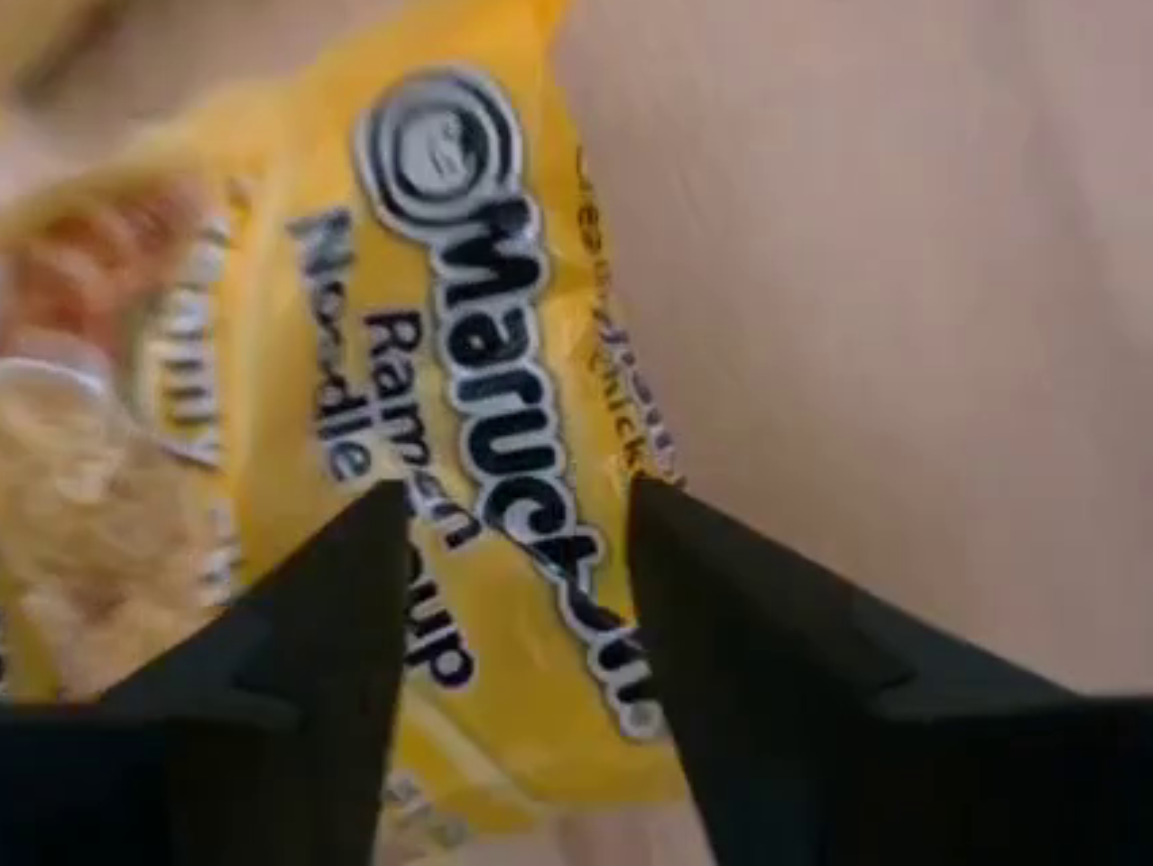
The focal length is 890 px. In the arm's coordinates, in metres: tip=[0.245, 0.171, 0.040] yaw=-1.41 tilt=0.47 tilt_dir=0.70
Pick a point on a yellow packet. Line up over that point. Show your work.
Yellow packet: pixel (447, 355)
Spot straight below the gripper: (547, 519)
Offset right in the image ≈ -0.014 m
Offset up in the image ≈ 0.022 m
Image right, in the arm's axes = (cos(yaw), sin(yaw)) = (cos(-1.41), sin(-1.41)) = (0.160, -0.987)
Image up, in the arm's axes = (-sin(yaw), cos(yaw)) = (0.987, 0.160)
Move = offset right × image right + offset up × image up = -0.014 × (0.160, -0.987) + 0.022 × (0.987, 0.160) = (0.019, 0.017) m
Target = tip + move = (0.245, 0.171) + (0.019, 0.017) = (0.264, 0.188) m
Length of the move = √(0.019² + 0.017²) = 0.025 m
Lined up before the move (within 0.02 m)? 0.025 ≥ 0.02, so no
